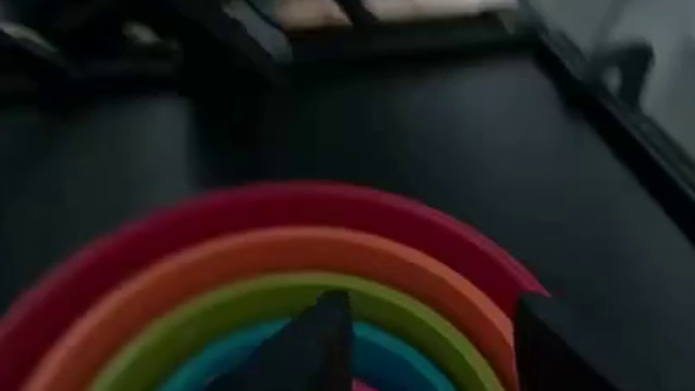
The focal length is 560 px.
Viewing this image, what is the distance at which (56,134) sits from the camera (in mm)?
504

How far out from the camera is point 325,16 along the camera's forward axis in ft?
2.164

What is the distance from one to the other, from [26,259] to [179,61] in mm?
253

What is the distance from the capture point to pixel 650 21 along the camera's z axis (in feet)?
8.513

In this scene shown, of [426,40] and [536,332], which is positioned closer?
[536,332]

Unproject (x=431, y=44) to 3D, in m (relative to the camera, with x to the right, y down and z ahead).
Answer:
(0.093, -0.165, 0.616)

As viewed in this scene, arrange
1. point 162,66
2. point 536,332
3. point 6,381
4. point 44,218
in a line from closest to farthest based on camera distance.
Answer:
point 536,332, point 6,381, point 44,218, point 162,66

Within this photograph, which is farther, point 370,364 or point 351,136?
point 351,136

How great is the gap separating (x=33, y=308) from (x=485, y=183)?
0.331 m

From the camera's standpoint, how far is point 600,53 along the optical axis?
0.572 meters

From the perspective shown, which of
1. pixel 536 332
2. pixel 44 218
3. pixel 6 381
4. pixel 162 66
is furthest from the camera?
pixel 162 66

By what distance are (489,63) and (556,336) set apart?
21.76 inches

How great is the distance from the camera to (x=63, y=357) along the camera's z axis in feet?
0.812

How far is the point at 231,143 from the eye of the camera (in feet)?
1.625

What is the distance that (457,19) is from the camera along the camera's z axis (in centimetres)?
65.7

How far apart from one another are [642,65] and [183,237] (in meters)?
0.515

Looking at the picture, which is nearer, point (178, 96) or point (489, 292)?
point (489, 292)

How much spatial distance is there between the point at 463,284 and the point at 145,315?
0.505 feet

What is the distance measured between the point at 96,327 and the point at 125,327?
0.044ft

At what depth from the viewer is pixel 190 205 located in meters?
0.300

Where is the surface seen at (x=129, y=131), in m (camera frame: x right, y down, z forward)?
(-0.191, -0.056, 0.506)

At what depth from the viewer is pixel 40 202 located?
0.443 metres

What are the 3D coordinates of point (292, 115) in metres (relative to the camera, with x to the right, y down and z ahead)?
(-0.050, -0.073, 0.525)
